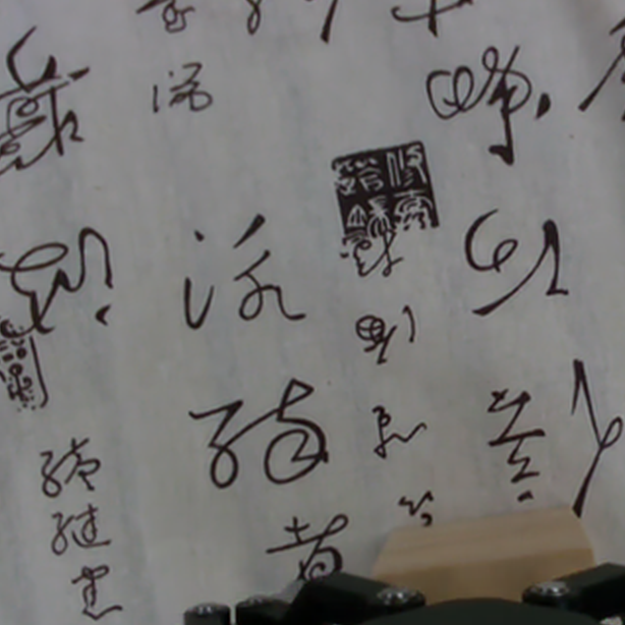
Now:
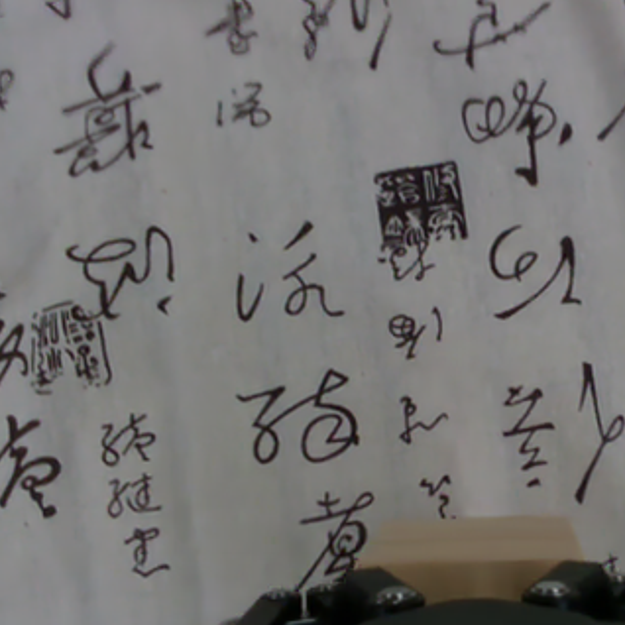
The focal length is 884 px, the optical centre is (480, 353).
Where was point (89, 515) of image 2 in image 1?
[30, 553]
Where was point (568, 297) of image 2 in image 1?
[554, 288]
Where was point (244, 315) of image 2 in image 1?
[193, 322]
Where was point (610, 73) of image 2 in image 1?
[591, 35]
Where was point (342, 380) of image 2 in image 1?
[307, 390]
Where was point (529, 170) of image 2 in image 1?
[505, 147]
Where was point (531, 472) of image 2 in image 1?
[522, 485]
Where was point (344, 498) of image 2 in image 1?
[315, 522]
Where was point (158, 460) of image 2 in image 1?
[104, 489]
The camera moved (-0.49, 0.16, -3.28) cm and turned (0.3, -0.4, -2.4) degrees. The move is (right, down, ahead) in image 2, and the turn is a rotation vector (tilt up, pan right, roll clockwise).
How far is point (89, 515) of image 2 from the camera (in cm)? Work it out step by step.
In image 1: (30, 553)
Lens distortion: small
Without the rotation = (30, 553) rotated by (-0.3, 0.4, 2.4) degrees = (29, 538)
Parallax in x = 29 - 89 = -60 px
Pixels from centre = 29 - 480 = -451 px
Depth = (focal length · move right - pixels from centre · move ahead) / parallax = (884 · (-0.49) - (-451) · (-3.28)) / (-60) = (-433.16 - 1479.28) / (-60) = -1912.44 / (-60) = 31.9 cm
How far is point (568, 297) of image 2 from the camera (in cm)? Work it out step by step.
In image 1: (554, 288)
Lens distortion: small
Without the rotation = (554, 288) rotated by (-0.3, 0.4, 2.4) degrees = (563, 296)
Parallax in x = 563 - 568 = -5 px, too small to triangulate
Estimated depth ≈ 32.0 cm
